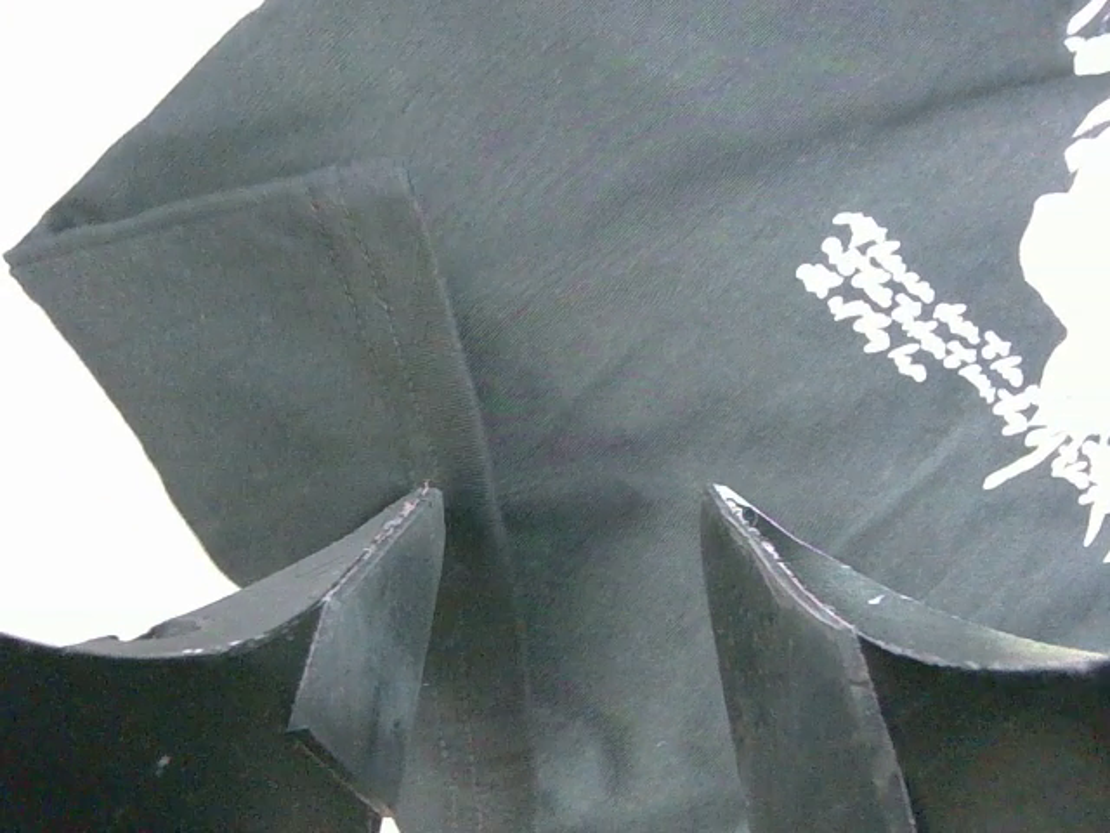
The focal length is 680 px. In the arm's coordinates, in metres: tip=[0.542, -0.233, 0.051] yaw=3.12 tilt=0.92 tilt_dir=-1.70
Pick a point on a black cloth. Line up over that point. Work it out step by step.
Black cloth: at (533, 233)
Going straight down, the gripper lands at: (559, 499)
Offset right in the picture ≈ -0.006 m
Offset up in the picture ≈ 0.064 m
Picture right, in the arm's axes = (cos(yaw), sin(yaw)) = (cos(3.12), sin(3.12)) = (-1.000, 0.022)
Picture up, in the arm's axes = (-sin(yaw), cos(yaw)) = (-0.022, -1.000)
Move = offset right · picture right + offset up · picture up = -0.006 · (-1.000, 0.022) + 0.064 · (-0.022, -1.000) = (0.005, -0.064) m
Target = tip + move = (0.542, -0.233) + (0.005, -0.064) = (0.547, -0.297) m
Distance to move = √(0.005² + (-0.064)²) = 0.064 m
Already lined up (within 0.02 m)? 0.064 ≥ 0.02, so no
